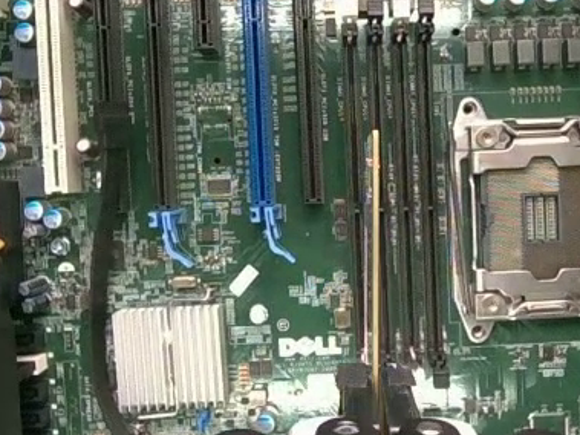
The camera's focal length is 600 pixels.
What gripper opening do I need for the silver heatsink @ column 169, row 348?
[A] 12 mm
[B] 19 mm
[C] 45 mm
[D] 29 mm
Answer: [C] 45 mm
